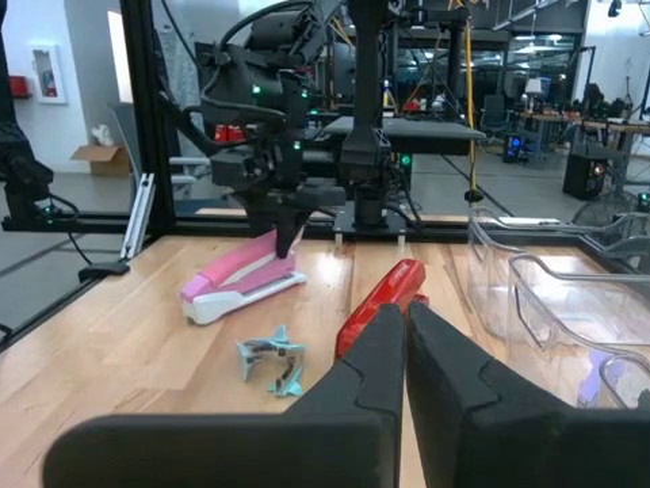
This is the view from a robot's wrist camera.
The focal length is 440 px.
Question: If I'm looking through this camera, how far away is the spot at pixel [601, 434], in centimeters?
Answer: around 3.5cm

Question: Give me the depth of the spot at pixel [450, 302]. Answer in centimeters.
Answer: around 53.6cm

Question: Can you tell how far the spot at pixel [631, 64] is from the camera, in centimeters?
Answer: around 442.3cm

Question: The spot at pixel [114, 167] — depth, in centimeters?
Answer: around 563.6cm

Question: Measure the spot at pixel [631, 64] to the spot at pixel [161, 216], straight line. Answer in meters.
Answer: around 5.442m

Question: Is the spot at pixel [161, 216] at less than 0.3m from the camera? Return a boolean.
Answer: false

